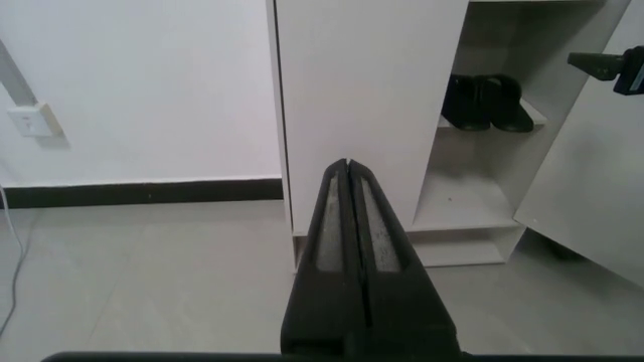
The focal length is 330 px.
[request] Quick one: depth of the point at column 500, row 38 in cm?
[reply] roughly 60.2 centimetres
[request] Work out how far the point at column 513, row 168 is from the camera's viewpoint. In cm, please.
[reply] roughly 61.4 centimetres
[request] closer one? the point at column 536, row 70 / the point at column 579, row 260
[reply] the point at column 536, row 70
